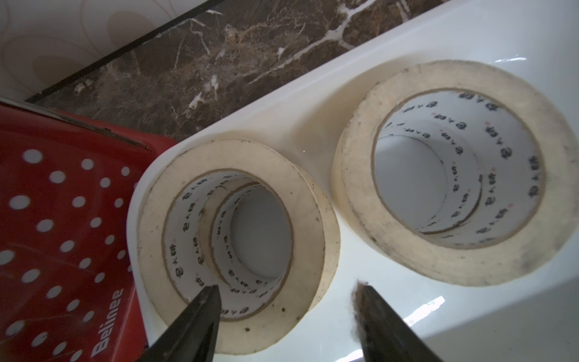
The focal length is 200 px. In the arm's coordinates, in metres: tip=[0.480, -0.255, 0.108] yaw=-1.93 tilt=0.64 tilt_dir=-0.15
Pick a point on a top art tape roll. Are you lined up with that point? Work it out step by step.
Top art tape roll: at (455, 175)
Spot straight below the gripper: (291, 284)
Offset right in the image ≈ 0.122 m
Offset up in the image ≈ 0.063 m
Image right, in the arm's axes = (cos(yaw), sin(yaw)) = (cos(-1.93), sin(-1.93)) = (-0.352, -0.936)
Image up, in the arm's axes = (-sin(yaw), cos(yaw)) = (0.936, -0.352)
Move = offset right * image right + offset up * image up = 0.122 * (-0.352, -0.936) + 0.063 * (0.936, -0.352) = (0.016, -0.136) m
Goal = tip + move = (0.480, -0.255) + (0.016, -0.136) = (0.496, -0.391) m
Distance to move = sqrt(0.016^2 + (-0.136)^2) = 0.137 m
Lined up (within 0.02 m)? 0.137 >= 0.02, so no
